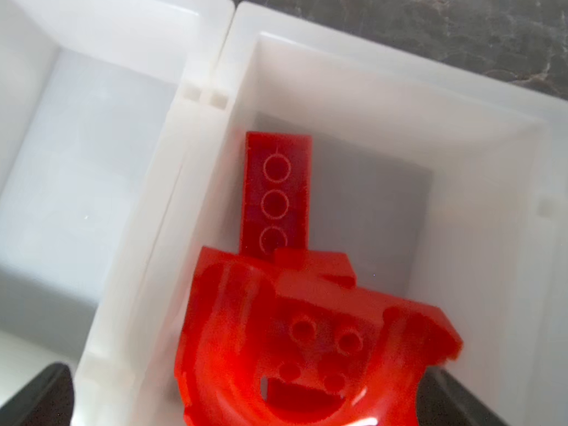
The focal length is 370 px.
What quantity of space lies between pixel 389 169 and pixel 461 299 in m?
0.074

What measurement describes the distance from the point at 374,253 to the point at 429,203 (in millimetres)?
37

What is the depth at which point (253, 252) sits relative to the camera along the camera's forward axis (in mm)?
169

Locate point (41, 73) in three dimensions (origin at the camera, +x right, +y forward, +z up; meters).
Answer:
(-0.134, 0.185, 0.072)

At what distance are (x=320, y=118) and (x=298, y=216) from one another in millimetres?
46

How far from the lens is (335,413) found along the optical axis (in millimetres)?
135

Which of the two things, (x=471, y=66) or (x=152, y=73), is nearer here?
(x=152, y=73)

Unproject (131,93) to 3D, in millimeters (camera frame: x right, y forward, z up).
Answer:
(-87, 196, 63)

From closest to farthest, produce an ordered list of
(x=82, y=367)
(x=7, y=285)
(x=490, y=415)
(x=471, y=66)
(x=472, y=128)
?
(x=490, y=415), (x=82, y=367), (x=472, y=128), (x=7, y=285), (x=471, y=66)

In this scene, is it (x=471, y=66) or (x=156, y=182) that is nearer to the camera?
(x=156, y=182)

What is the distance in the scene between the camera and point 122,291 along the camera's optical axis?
114 mm

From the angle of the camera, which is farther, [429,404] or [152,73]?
[152,73]

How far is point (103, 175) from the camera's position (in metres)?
0.193

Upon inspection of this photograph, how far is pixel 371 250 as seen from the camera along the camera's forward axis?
0.198m

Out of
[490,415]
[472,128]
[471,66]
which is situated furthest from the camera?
[471,66]

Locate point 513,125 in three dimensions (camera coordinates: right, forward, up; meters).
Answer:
(0.079, 0.134, 0.029)

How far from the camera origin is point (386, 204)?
0.199 m

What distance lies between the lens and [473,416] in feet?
0.283

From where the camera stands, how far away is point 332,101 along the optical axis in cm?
15.7

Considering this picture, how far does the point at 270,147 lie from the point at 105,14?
0.089 m

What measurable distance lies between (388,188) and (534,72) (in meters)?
0.107

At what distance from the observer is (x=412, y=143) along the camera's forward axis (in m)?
0.175
